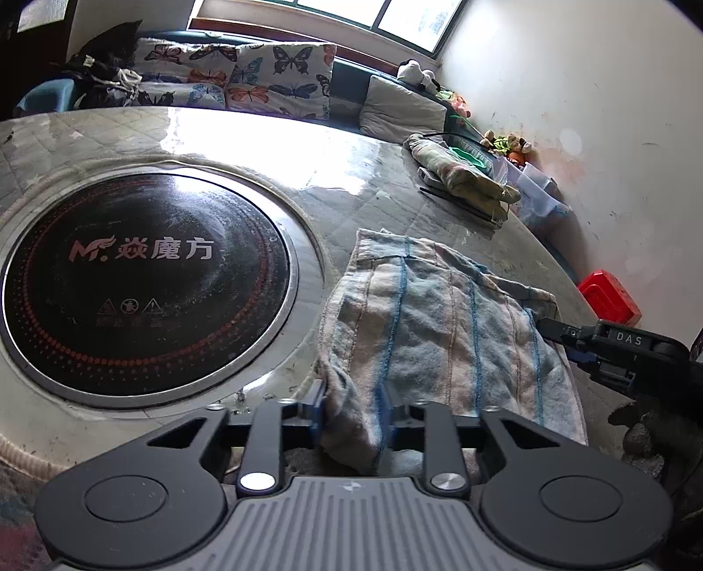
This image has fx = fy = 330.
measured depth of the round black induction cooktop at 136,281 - 7.0 inches.
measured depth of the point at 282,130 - 16.6 inches.
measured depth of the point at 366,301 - 7.7 inches.
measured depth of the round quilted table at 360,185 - 14.9 inches.
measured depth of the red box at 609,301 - 42.6 inches.
